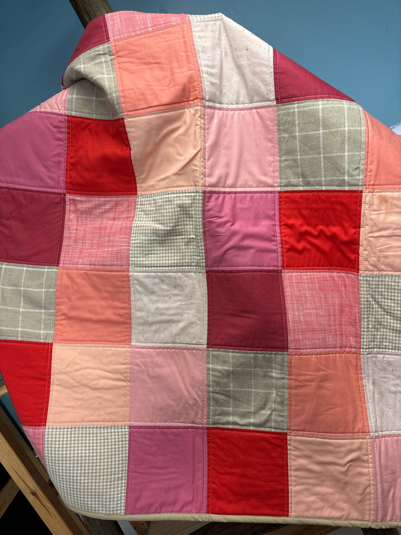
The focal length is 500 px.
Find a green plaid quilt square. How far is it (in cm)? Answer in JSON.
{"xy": [321, 145], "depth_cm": 70.9}
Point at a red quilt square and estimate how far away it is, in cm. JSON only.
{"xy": [247, 473], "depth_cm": 70.6}
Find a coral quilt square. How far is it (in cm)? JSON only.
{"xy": [158, 69], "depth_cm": 72.9}
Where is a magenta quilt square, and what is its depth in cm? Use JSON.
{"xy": [167, 471], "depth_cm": 71.0}
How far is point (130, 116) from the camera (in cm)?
73.3
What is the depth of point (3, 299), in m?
0.730
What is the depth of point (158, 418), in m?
0.719
